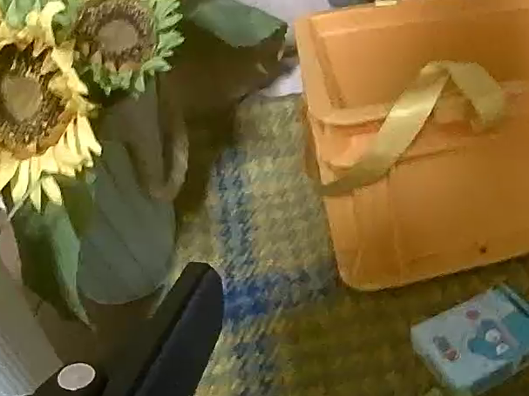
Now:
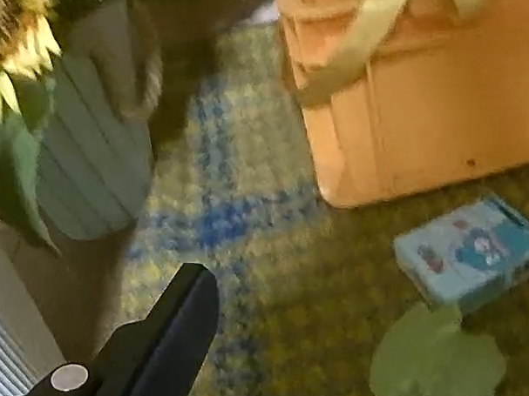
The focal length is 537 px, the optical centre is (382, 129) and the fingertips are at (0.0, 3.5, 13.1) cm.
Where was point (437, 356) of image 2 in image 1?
out of view
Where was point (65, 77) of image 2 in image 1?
[101, 166]
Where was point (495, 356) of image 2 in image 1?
out of view
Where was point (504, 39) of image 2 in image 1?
[520, 141]
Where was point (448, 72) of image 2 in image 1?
[466, 169]
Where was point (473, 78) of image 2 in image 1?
[489, 174]
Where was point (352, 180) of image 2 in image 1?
[371, 265]
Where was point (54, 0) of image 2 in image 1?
[95, 104]
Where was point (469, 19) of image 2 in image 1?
[489, 126]
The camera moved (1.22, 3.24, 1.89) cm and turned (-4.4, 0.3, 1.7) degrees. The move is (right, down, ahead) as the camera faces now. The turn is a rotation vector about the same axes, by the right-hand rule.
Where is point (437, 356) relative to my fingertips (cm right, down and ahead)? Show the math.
Same point in image 1: out of view, so can't triangulate
Depth ≈ 21.5 cm
Right of the camera ≈ 2.3 cm
Down from the camera ≈ 9.7 cm
From the fingertips = (right, down, depth) - fingertips = (2.3, 9.7, 21.5) - (0.0, 3.5, 13.1) = (2.3, 6.2, 8.4) cm
Between the fingers? no
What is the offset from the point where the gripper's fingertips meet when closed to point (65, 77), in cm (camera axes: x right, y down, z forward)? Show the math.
Same point in image 1: (101, 166)
Lens distortion: too large to triangulate
Depth ≈ 27.5 cm
Right of the camera ≈ -18.6 cm
Down from the camera ≈ -3.1 cm
From the fingertips = (right, down, depth) - fingertips = (-18.6, -3.1, 27.5) - (0.0, 3.5, 13.1) = (-18.6, -6.6, 14.4) cm
Between the fingers? no
